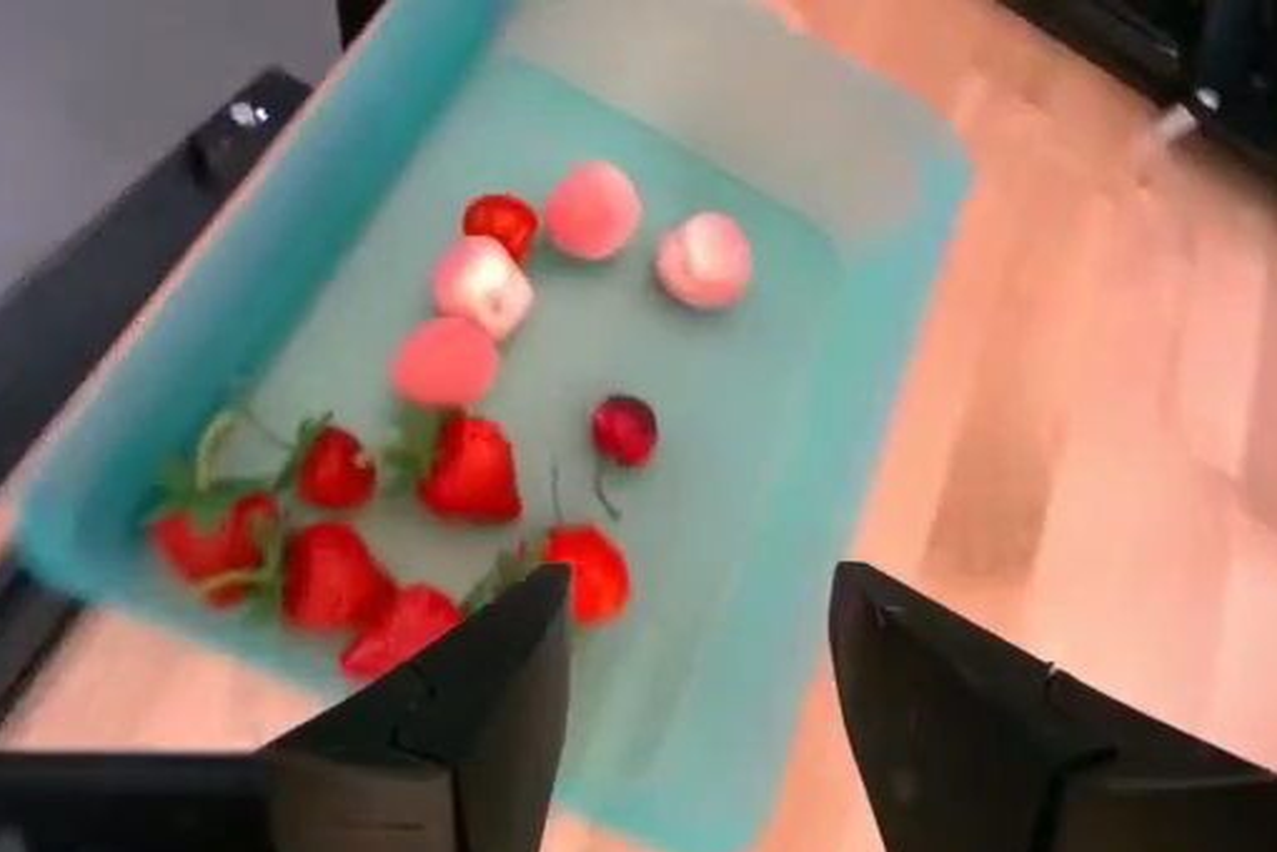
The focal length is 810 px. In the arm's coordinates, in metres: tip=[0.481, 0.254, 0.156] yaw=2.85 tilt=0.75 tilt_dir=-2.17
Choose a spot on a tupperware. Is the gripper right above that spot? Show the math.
Tupperware: pixel (301, 239)
Spot straight below the gripper: (530, 693)
Error right in the picture ≈ -0.080 m
Error up in the picture ≈ 0.126 m
Picture right, in the arm's axes = (cos(yaw), sin(yaw)) = (cos(2.85), sin(2.85)) = (-0.958, 0.287)
Picture up, in the arm's axes = (-sin(yaw), cos(yaw)) = (-0.287, -0.958)
Move = error right × picture right + error up × picture up = -0.080 × (-0.958, 0.287) + 0.126 × (-0.287, -0.958) = (0.040, -0.144) m
New position = tip + move = (0.481, 0.254) + (0.040, -0.144) = (0.521, 0.110) m
Length of the move = √(0.040² + (-0.144)²) = 0.149 m
Lined up (within 0.02 m)? 0.149 ≥ 0.02, so no
